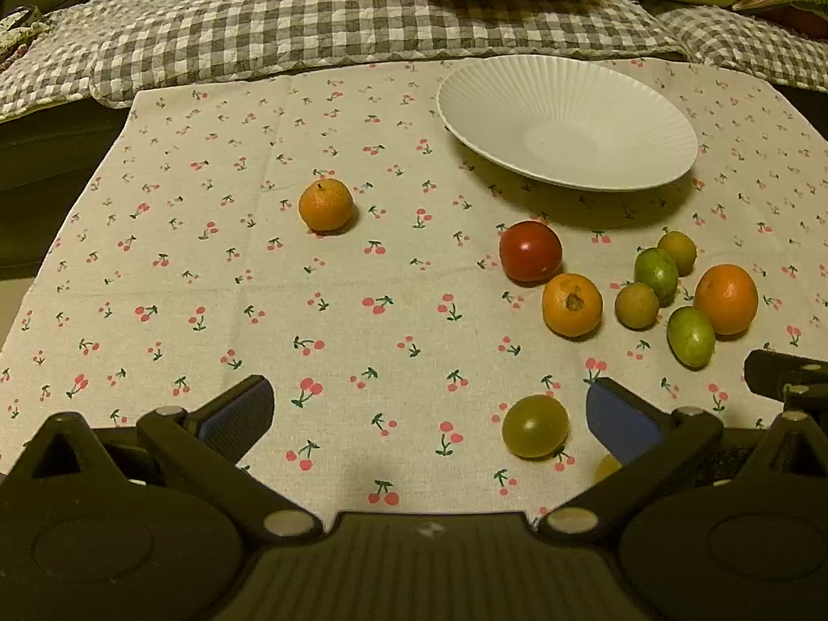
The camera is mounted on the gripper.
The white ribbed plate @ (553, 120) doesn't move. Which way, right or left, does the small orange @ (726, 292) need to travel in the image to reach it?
Left.
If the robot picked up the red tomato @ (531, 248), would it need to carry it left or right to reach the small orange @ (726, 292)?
Right.
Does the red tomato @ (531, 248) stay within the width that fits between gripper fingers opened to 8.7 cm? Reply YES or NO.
YES.
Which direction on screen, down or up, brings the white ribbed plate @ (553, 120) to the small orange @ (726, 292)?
Down.
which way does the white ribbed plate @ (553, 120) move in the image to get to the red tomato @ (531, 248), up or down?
Down.
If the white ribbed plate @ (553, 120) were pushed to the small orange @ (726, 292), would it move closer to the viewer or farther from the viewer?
Closer.
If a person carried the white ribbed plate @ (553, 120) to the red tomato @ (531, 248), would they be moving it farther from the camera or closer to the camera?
Closer.
